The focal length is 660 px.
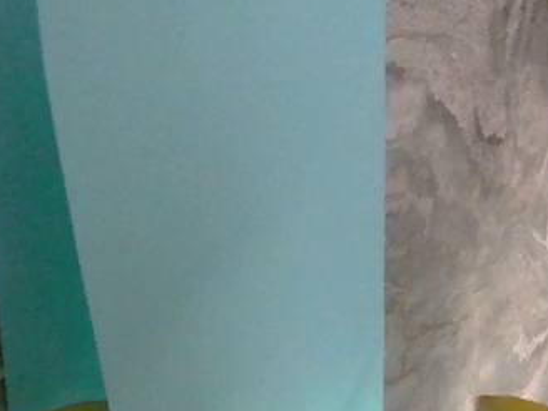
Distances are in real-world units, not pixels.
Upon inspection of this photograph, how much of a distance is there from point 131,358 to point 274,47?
0.178 feet

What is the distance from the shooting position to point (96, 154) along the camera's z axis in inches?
3.25

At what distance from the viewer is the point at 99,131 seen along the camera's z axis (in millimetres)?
82

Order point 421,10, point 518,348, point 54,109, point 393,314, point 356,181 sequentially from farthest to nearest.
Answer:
point 518,348 → point 393,314 → point 421,10 → point 356,181 → point 54,109

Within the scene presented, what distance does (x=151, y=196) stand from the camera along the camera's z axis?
0.09 metres

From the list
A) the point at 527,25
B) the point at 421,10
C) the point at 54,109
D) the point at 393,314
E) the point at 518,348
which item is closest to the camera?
the point at 54,109

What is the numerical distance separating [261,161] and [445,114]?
10.3cm

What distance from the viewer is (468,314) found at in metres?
0.28

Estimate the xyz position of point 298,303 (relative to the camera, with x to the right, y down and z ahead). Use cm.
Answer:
(0.5, 1.9, 13.0)

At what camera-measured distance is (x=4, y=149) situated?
0.268ft

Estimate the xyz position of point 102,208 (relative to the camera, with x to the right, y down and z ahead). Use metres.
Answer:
(-0.022, 0.000, 0.085)

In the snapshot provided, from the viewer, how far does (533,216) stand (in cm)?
32.5

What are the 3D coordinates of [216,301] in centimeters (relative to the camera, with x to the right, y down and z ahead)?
(-0.9, 1.5, 10.7)

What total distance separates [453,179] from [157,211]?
146 mm

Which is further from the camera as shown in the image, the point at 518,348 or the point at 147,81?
the point at 518,348

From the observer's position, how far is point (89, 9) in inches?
3.10

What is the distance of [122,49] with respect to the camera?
0.272 ft

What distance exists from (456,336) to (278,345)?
0.540 feet

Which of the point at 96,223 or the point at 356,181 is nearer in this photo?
the point at 96,223

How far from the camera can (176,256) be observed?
0.318ft

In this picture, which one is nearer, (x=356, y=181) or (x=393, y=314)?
(x=356, y=181)

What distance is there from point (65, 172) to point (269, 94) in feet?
0.14

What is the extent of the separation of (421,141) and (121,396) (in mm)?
123
